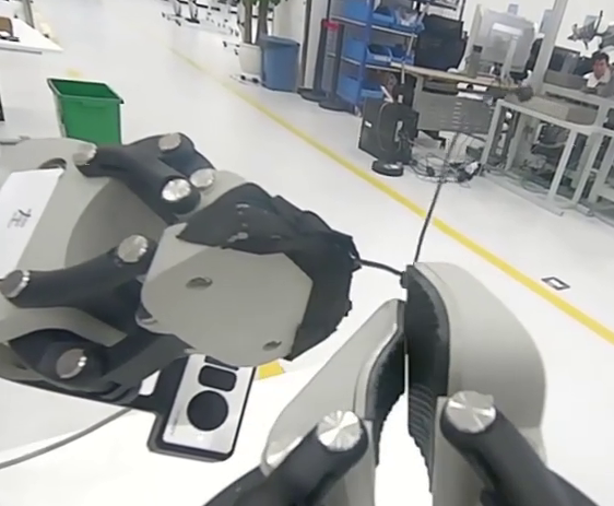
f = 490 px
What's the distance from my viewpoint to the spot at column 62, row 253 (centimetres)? 14.8
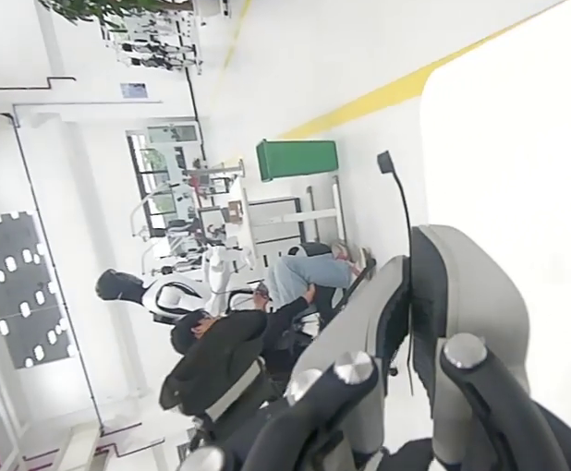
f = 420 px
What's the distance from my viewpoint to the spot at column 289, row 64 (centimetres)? 333.9
